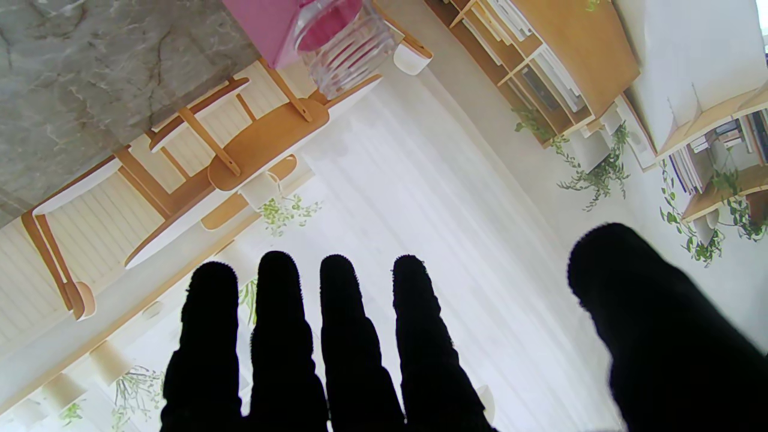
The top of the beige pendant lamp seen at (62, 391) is 0.210 m above the table.
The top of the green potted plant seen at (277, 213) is 0.203 m above the table.
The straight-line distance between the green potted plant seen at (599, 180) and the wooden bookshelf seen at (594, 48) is 0.209 m.
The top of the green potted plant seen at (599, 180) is 0.444 m above the table.
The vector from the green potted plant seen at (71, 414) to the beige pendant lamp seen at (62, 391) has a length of 0.031 m.
